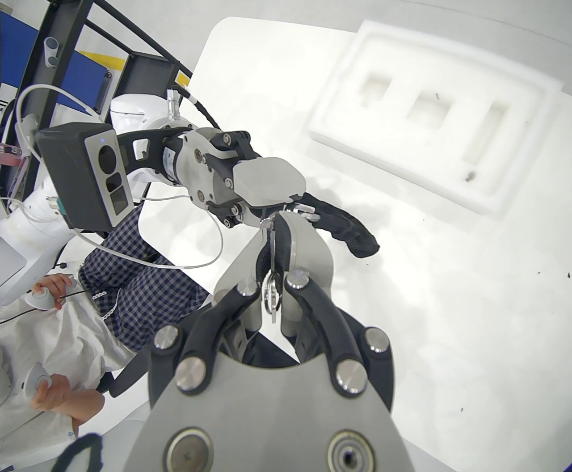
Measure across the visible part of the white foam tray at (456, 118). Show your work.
Real span ≈ 21.6 cm
Opposite edges: (403, 177), (463, 44)
Span in pixels = √((463 − 403)² + (177 − 44)²) = 146 px
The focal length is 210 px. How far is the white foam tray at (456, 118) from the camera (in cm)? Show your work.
Distance from the camera = focal length × real span ÷ span in pixels = 210 × 21.6 ÷ 146 = 31.1 cm
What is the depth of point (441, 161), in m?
0.31
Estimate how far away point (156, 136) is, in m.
0.21
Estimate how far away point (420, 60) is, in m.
0.31
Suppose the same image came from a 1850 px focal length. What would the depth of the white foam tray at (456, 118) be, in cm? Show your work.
Distance from the camera = focal length × real span ÷ span in pixels = 1850 × 21.6 ÷ 146 = 273.7 cm
